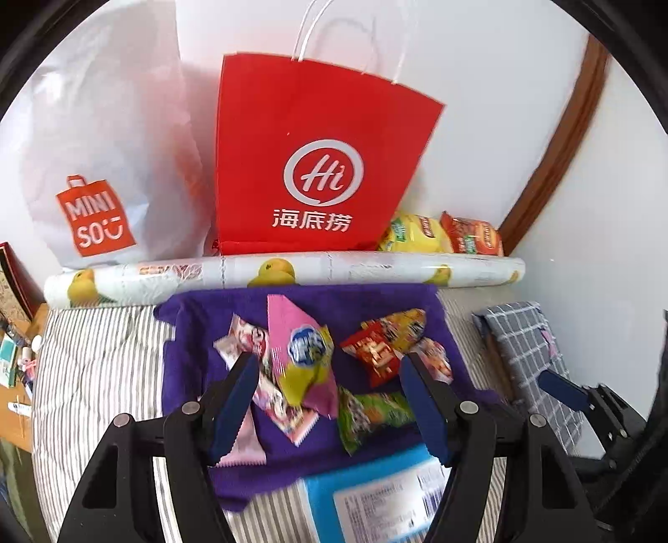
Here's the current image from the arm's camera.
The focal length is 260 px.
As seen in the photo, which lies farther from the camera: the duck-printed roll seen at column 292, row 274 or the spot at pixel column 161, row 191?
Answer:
the duck-printed roll seen at column 292, row 274
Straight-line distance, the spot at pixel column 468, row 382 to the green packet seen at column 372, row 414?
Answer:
15.0 centimetres
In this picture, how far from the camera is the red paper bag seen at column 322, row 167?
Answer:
24.3 centimetres
